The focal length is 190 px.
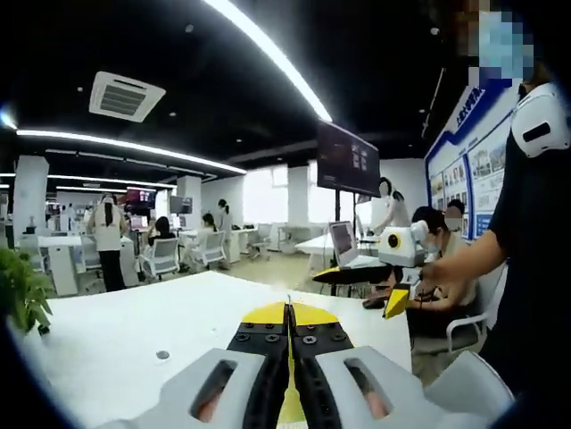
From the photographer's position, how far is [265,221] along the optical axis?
5643mm

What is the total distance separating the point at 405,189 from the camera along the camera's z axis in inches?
154.84

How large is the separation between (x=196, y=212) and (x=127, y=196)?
147.88 inches

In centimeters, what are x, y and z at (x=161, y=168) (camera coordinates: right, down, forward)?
(-415.7, -148.8, 500.2)

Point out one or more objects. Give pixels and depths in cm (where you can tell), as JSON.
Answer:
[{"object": "stand", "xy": [337, 206], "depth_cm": 108.6}, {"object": "bag", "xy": [289, 392]}]

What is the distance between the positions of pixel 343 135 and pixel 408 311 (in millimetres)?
1036

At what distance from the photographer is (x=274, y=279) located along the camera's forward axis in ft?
10.53

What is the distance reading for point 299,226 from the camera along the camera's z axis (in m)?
5.12

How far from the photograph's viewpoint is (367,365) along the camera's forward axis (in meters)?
0.04

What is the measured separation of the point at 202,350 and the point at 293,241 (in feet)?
15.53

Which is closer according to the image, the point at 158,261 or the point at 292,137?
the point at 158,261

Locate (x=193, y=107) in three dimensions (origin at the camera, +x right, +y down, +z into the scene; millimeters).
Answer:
(-1441, -1603, 2252)

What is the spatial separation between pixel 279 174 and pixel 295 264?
107.94 inches

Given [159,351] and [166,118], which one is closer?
[159,351]

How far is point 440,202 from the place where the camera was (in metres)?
2.70

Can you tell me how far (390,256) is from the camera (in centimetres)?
27.3

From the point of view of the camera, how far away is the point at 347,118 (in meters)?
2.94

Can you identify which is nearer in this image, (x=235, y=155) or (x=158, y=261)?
(x=158, y=261)
